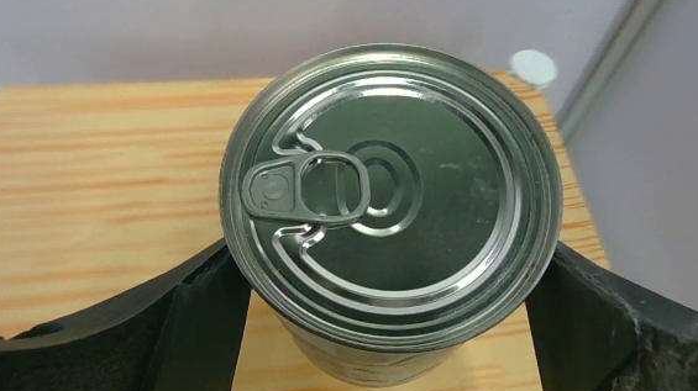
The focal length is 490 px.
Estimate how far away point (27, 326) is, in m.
0.243
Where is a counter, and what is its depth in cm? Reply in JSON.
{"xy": [104, 172], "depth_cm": 29.7}
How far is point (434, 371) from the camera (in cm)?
25.3
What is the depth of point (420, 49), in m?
0.123
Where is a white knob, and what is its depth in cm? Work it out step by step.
Location: (534, 64)
Opposite edges: (513, 55), (555, 78)
Size in the image = sqrt((555 - 513)^2 + (78 - 55)^2) = 48 px
Physical size ≈ 3.7 cm
Depth = focal length * physical size / size in the image = 490 * 3.7 / 48 = 37.8 cm
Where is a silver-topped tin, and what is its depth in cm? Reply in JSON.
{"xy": [393, 200], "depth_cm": 11.1}
